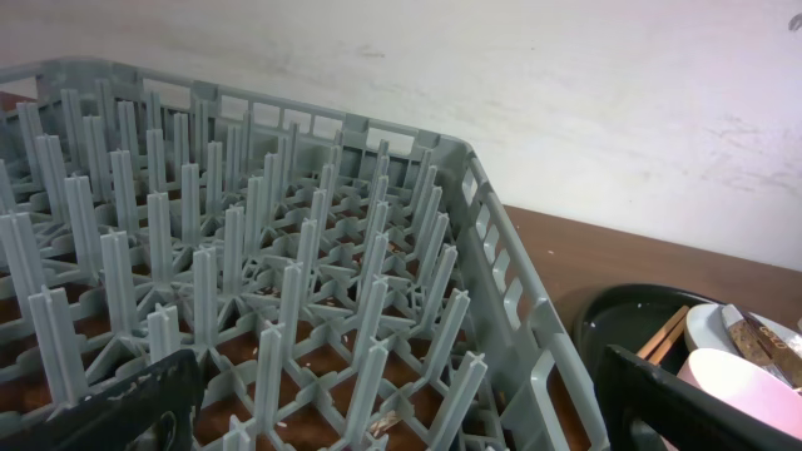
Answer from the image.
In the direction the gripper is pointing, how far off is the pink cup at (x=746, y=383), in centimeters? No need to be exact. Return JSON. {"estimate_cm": 13}
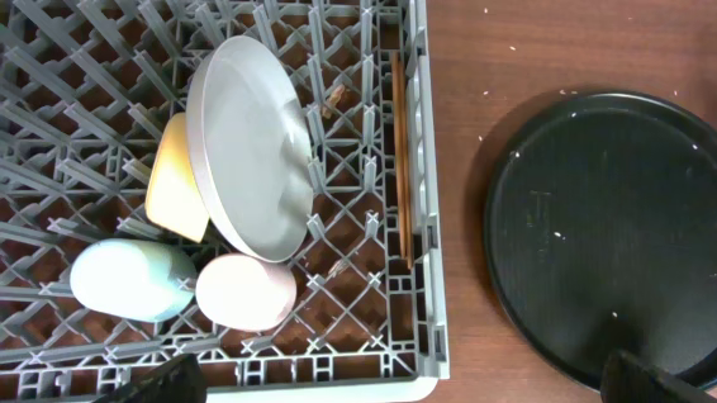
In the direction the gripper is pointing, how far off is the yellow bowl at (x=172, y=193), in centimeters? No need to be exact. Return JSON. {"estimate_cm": 24}
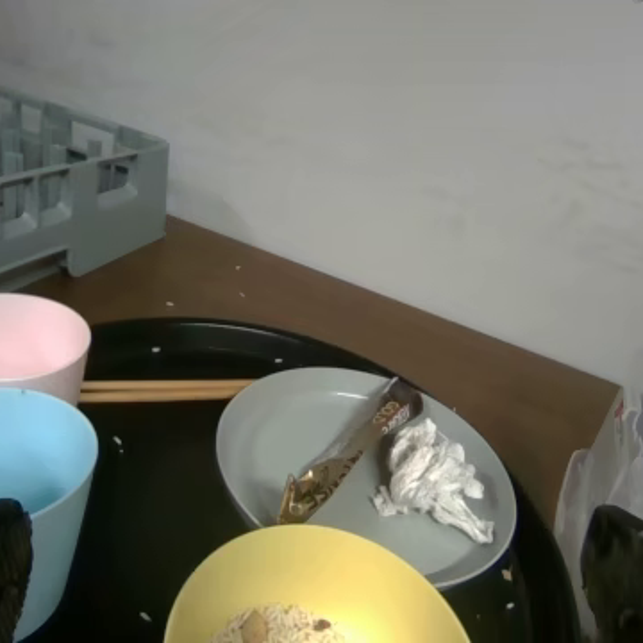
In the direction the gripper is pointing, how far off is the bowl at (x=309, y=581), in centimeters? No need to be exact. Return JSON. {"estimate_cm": 12}
